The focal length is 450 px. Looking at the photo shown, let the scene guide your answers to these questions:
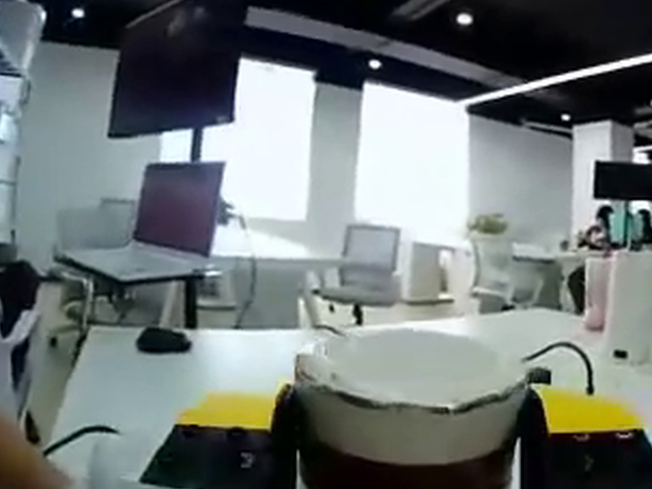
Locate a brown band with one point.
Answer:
(407, 487)

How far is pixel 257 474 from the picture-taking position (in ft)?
0.25

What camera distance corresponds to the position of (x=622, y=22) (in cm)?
312.7

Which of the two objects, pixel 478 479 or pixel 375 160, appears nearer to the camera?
pixel 478 479

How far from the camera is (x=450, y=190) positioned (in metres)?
5.68

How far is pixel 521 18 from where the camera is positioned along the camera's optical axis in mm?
3593

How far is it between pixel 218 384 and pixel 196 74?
67.6 cm

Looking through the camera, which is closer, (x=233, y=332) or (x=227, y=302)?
(x=233, y=332)

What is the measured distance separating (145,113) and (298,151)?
12.768 feet

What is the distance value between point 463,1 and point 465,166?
251.2 centimetres

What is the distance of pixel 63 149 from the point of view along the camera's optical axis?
4061 millimetres

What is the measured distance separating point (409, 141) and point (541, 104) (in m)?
1.85

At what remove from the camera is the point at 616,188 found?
350.3 centimetres

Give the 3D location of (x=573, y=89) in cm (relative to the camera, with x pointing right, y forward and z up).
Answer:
(316.0, 496.6, 196.5)

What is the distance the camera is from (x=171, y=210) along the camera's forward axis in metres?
1.12

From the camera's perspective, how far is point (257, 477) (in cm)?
7.5

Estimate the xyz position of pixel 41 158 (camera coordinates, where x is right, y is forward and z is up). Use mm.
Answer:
(-2973, 3959, 756)

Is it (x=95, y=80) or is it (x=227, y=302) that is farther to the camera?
(x=95, y=80)
